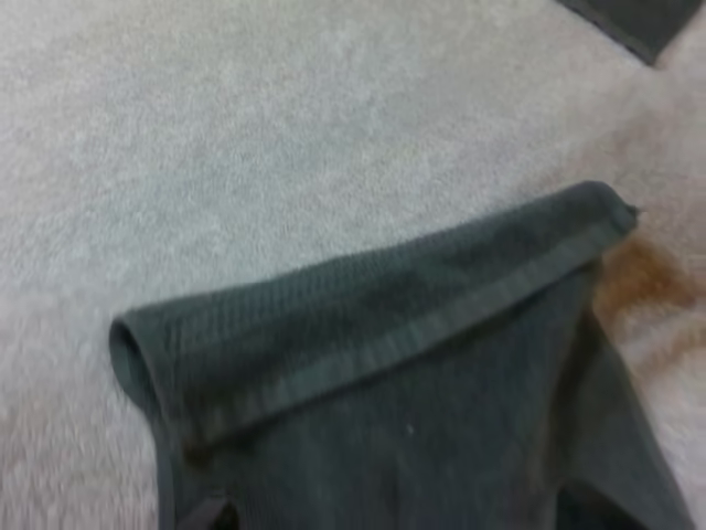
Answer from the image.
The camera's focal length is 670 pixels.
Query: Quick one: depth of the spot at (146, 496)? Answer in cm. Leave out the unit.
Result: 30.9
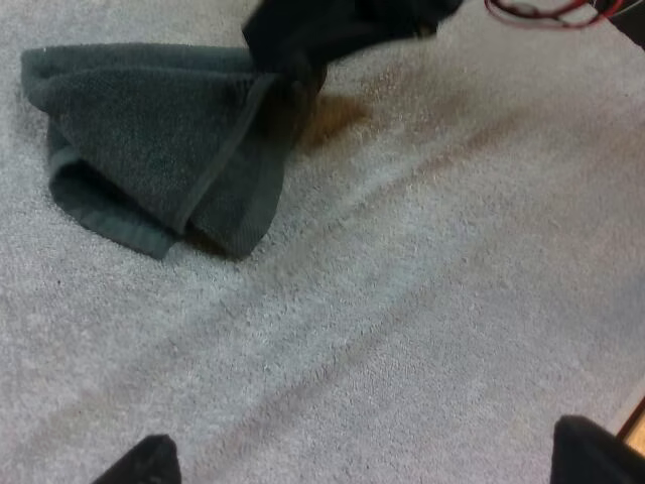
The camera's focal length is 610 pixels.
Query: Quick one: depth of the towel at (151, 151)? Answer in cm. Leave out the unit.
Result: 34.3
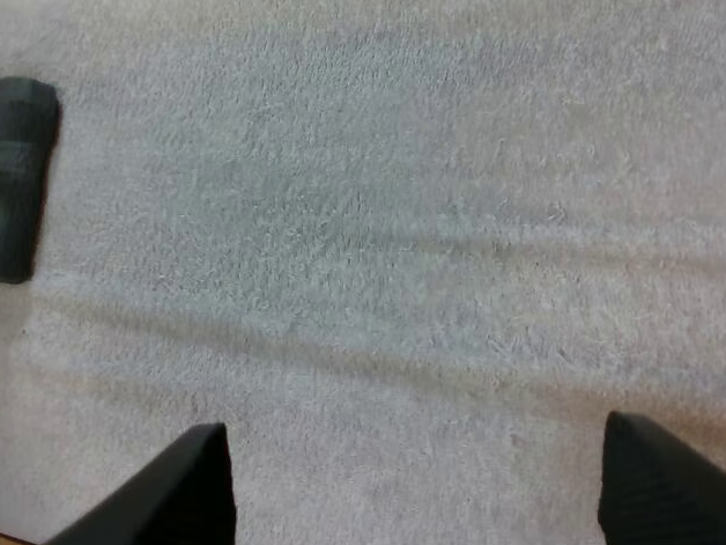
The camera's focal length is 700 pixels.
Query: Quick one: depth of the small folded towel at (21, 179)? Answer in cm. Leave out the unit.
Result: 52.4
